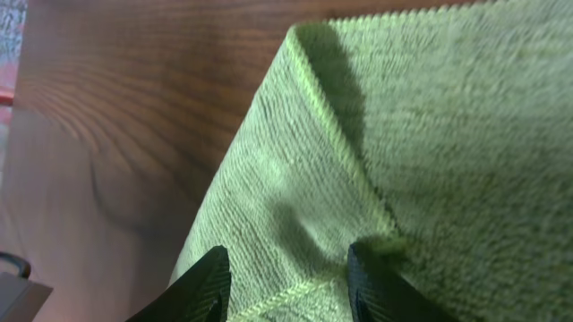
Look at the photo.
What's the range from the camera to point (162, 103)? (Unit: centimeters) ~19.1 cm
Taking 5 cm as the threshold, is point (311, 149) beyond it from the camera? yes
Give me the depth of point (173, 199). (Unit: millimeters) ~172 mm
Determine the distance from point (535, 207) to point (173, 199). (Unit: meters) ~0.164 m
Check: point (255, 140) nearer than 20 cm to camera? yes
